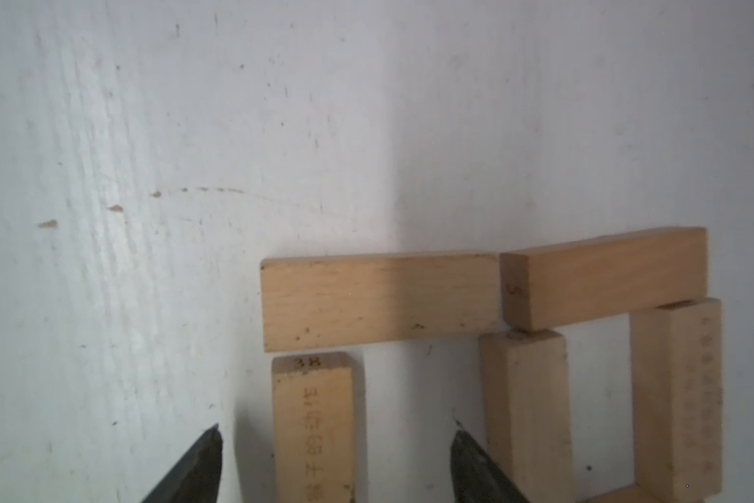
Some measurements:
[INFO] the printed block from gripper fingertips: 0.3 inches
